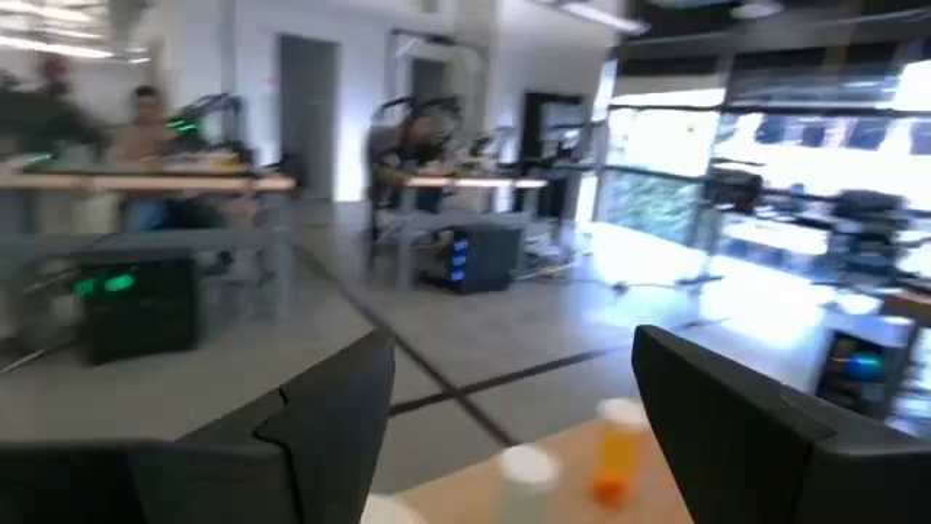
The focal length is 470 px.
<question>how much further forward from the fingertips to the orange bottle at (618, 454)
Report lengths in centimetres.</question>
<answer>12.8 centimetres</answer>
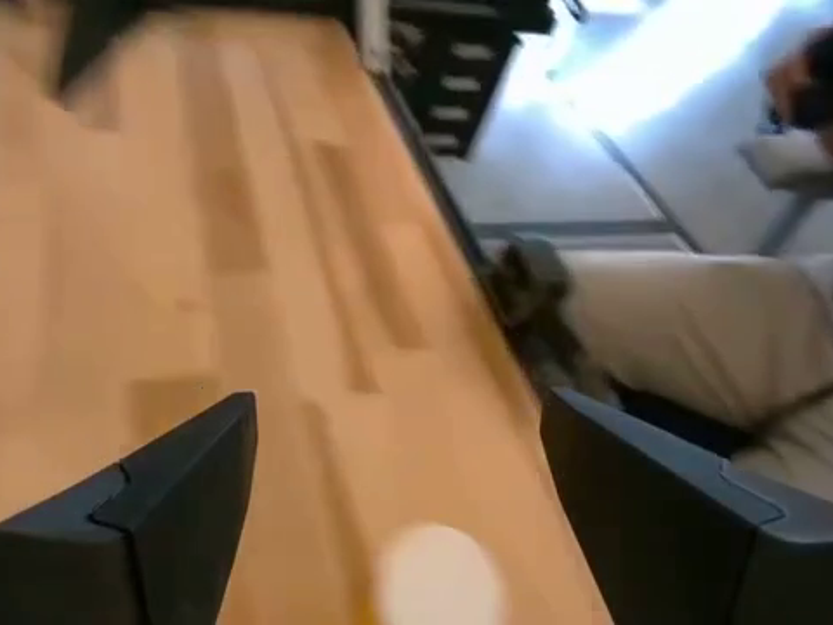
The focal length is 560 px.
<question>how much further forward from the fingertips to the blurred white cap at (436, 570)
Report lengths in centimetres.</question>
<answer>11.7 centimetres</answer>
